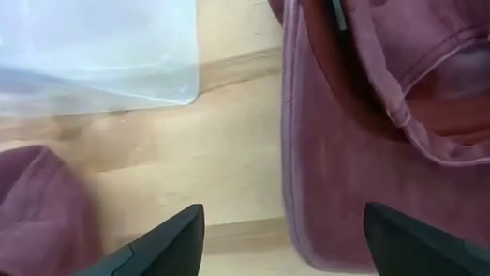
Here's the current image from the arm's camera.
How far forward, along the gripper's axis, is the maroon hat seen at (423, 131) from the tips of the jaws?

4.9 cm

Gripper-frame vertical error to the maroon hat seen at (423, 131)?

up 2.0 cm

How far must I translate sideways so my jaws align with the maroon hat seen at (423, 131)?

right 6.8 cm

